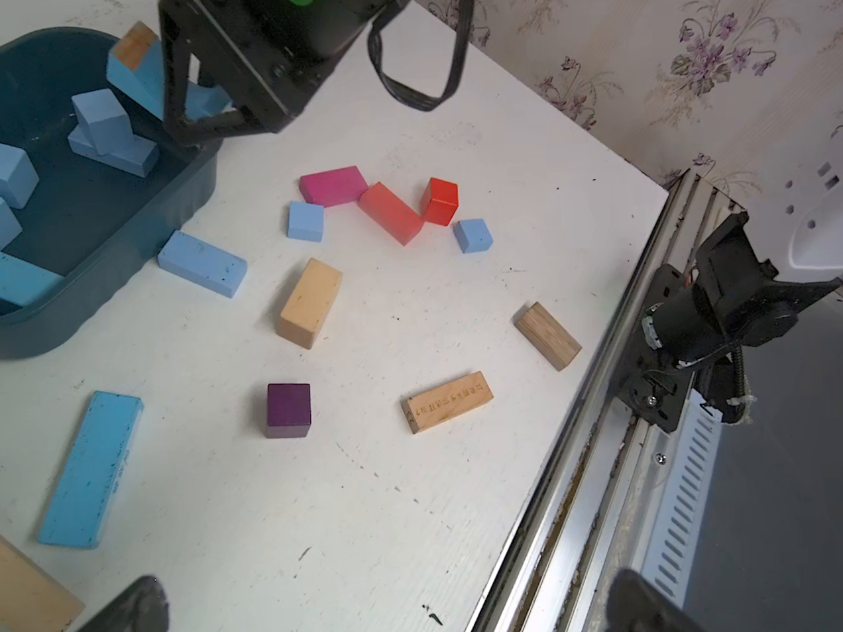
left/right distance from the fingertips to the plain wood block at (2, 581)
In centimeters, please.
20.8cm left
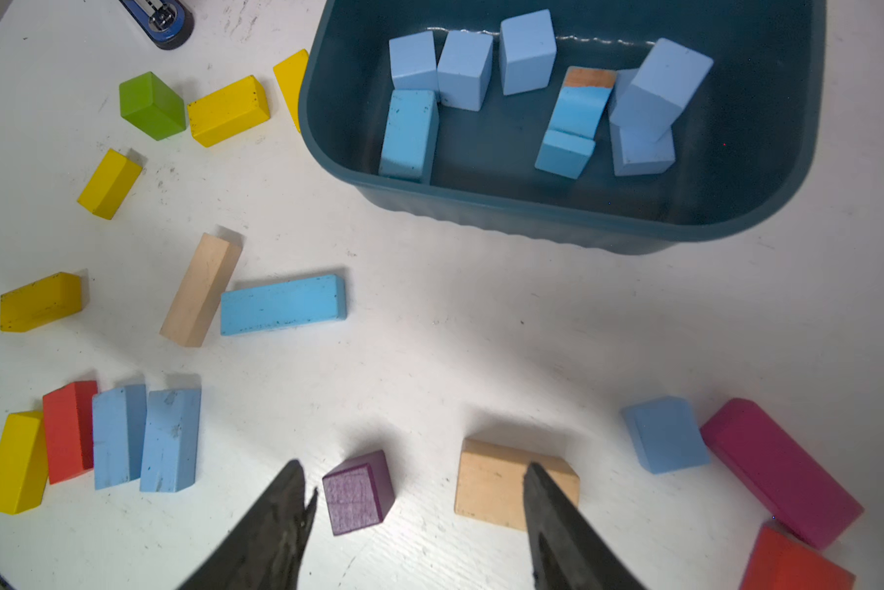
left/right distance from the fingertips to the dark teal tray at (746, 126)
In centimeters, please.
17.3cm right
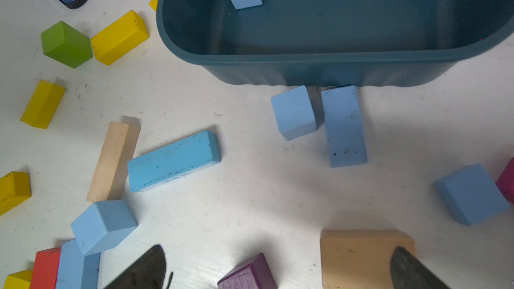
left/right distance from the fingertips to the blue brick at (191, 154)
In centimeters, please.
8.0cm left
